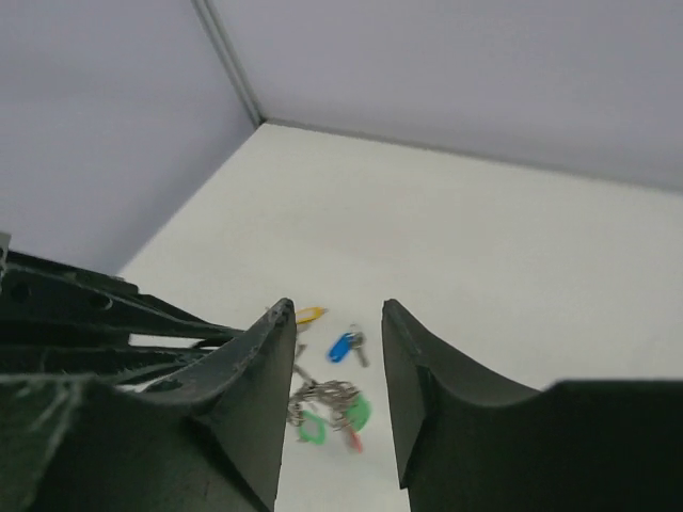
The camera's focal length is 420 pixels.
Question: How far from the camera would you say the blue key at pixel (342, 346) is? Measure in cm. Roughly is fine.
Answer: 57 centimetres

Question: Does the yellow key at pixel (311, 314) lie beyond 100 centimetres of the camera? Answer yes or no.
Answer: no

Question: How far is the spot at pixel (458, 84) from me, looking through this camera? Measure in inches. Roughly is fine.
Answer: 26 inches

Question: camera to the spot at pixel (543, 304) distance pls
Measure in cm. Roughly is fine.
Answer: 53 centimetres

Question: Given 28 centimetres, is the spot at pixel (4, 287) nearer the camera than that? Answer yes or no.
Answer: yes

